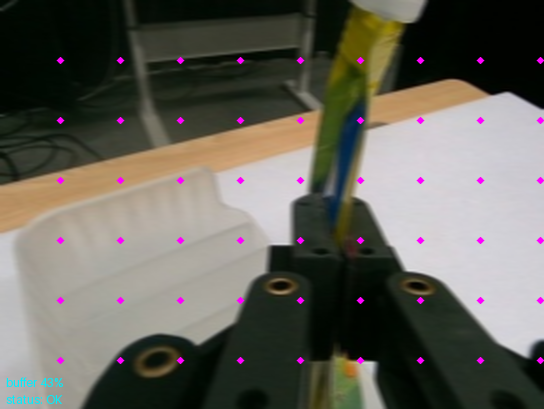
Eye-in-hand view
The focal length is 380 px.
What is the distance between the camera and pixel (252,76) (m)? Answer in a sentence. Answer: In camera coordinates, pixel (252,76) has a depth of 1.97 meters.
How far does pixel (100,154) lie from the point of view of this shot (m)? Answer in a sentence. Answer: Along the camera's viewing axis, pixel (100,154) is 1.48 meters out.
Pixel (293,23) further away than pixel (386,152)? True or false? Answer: true
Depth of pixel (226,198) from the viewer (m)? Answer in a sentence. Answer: The distance between the lens and pixel (226,198) is 0.38 meters.
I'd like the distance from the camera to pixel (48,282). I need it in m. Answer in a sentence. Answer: Along the camera's viewing axis, pixel (48,282) is 0.23 meters out.
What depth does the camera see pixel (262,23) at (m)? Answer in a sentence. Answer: Seen from the camera, pixel (262,23) lies at a depth of 1.63 meters.
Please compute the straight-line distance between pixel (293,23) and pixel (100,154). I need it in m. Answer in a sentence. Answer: Pixel (100,154) lies at a distance from pixel (293,23) of about 0.97 meters.
